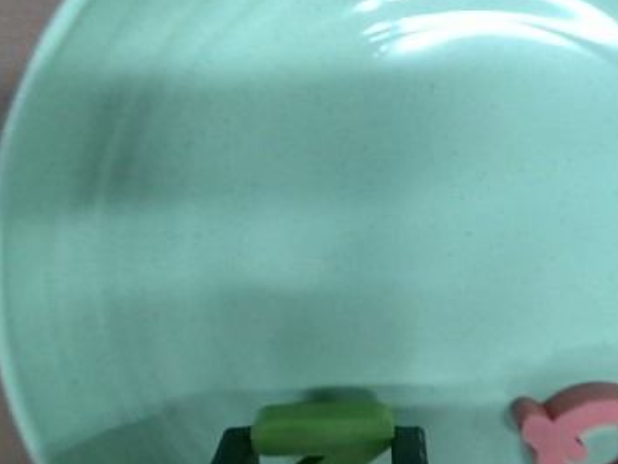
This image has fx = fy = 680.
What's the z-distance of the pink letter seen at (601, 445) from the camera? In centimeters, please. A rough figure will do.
16 cm.
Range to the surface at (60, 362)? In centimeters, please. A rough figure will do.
16 cm.
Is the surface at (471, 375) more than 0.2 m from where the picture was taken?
No.
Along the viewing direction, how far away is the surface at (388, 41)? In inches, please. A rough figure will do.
6 in.
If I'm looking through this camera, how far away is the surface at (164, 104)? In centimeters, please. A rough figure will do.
15 cm.
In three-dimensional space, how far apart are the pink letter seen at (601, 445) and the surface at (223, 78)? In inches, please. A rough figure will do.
5 in.
